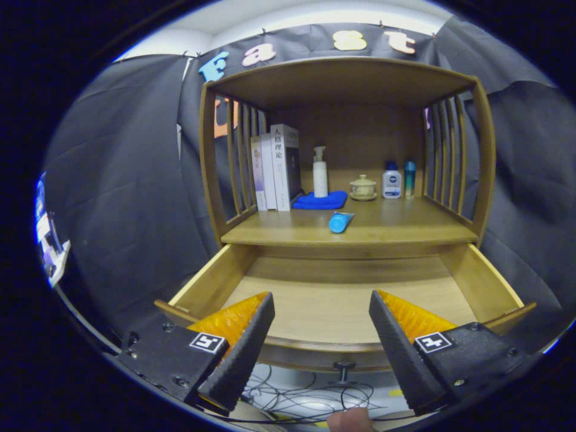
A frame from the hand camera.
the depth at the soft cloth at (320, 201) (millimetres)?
530
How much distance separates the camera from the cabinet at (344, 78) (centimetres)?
30.8
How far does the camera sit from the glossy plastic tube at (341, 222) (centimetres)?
34.8
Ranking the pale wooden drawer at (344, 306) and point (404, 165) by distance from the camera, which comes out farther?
point (404, 165)
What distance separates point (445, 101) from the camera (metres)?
0.281
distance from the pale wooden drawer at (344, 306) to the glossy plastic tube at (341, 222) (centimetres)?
17.9
